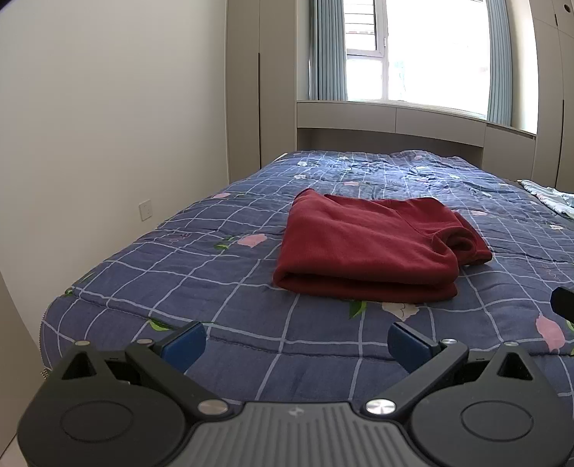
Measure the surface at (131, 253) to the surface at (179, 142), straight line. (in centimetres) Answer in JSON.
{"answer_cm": 139.3}
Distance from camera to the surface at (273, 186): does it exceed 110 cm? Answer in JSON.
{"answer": false}
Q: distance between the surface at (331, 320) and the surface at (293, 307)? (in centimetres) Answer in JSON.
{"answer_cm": 4.1}
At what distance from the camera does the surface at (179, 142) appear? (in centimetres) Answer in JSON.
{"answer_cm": 158.7}
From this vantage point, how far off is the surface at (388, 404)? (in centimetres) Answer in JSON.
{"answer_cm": 5.9}
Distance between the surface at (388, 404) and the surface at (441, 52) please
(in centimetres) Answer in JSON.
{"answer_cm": 287.6}
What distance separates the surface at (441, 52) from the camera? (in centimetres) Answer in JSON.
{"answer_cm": 193.2}
